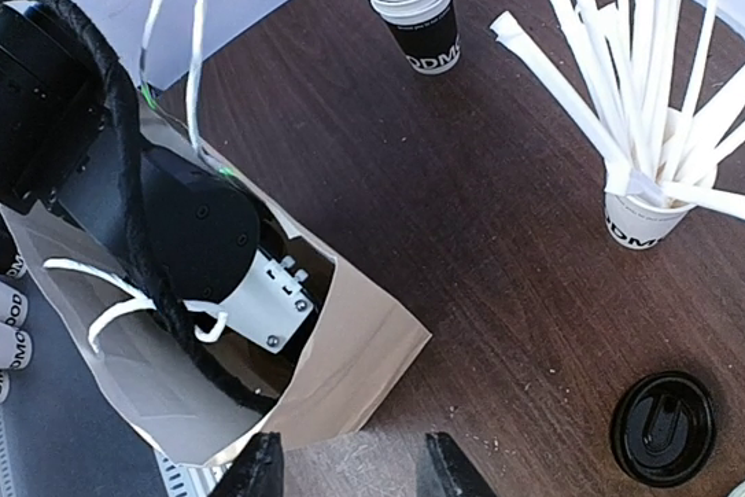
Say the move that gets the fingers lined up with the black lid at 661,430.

24.3 centimeters right and 17.6 centimeters down

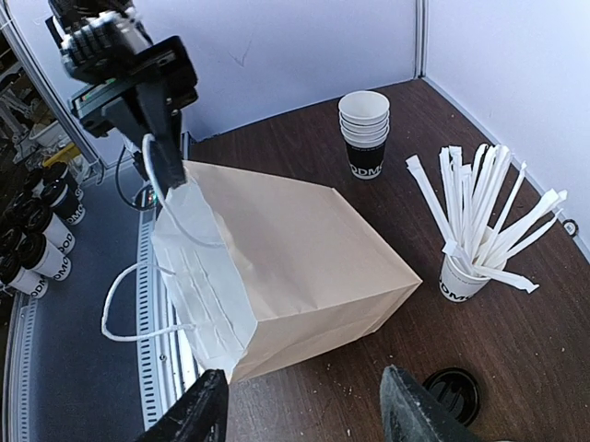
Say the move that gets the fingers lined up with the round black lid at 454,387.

20.5 centimeters right and 25.7 centimeters down

